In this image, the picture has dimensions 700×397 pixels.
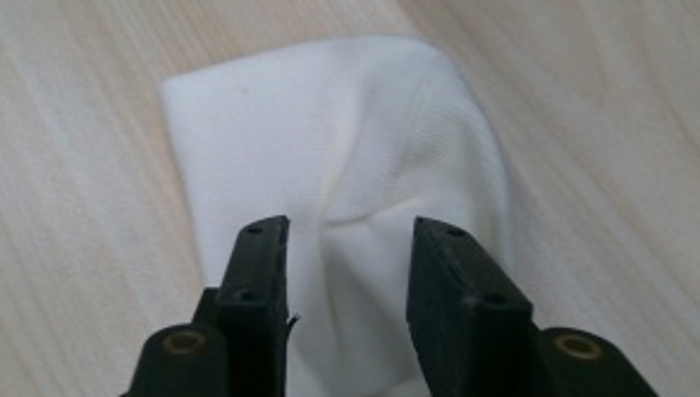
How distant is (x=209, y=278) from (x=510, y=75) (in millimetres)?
96

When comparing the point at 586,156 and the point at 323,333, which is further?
the point at 586,156

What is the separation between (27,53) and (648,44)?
0.170 metres

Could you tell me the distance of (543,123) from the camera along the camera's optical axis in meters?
0.143

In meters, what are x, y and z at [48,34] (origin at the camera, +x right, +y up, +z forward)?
(-0.086, 0.047, 0.141)

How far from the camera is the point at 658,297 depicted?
5.35 inches

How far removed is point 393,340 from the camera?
10.8 cm

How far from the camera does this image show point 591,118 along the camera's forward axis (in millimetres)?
143

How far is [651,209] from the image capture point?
5.50 inches

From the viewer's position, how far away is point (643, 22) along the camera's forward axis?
149 millimetres

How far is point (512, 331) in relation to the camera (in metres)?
0.071

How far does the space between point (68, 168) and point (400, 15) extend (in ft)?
0.328

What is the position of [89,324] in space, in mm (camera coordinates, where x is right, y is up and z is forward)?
(-68, -33, 128)

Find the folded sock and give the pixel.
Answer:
(342, 194)

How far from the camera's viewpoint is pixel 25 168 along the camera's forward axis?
0.134m

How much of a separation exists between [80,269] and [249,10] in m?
0.084
